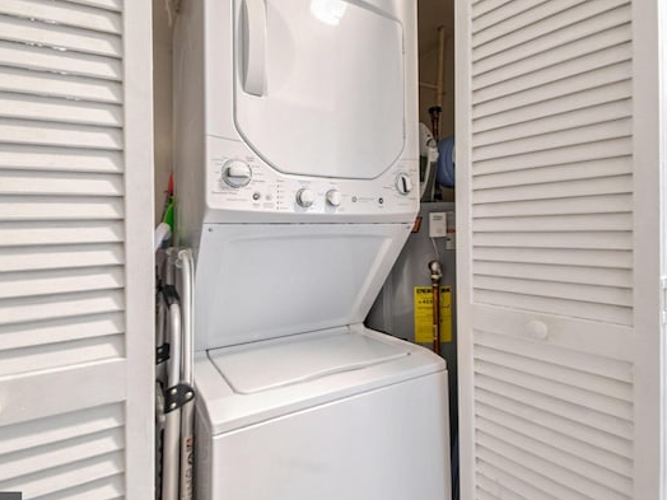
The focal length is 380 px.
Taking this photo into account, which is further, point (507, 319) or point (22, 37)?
point (507, 319)

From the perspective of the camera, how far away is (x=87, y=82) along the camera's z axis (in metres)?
0.75

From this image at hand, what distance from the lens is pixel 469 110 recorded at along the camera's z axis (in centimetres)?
129

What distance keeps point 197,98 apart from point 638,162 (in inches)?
46.4

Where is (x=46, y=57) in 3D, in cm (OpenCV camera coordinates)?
(-53, -35, 71)

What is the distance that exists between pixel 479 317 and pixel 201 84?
1.12m

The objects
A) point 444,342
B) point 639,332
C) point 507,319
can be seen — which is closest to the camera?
point 639,332

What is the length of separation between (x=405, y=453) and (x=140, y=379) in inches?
35.6

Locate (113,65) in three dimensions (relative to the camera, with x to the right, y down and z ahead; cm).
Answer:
(-43, -37, 77)

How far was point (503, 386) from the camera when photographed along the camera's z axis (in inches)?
48.0

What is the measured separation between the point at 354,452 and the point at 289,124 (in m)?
1.04

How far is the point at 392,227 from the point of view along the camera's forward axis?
151 centimetres

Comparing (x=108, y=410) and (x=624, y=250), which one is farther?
(x=624, y=250)

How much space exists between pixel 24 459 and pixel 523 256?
1.27 m

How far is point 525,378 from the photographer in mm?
1160

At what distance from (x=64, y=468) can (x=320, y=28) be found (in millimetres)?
1363

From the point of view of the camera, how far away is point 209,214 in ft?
3.58

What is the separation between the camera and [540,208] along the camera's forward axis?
1.11 metres

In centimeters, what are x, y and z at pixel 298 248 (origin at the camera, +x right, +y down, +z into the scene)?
(-12, 0, 138)

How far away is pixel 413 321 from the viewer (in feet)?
5.89

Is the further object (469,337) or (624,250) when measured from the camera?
(469,337)

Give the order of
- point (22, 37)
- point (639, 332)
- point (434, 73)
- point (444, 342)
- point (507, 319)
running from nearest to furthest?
point (22, 37)
point (639, 332)
point (507, 319)
point (444, 342)
point (434, 73)

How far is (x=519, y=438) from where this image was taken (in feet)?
3.86
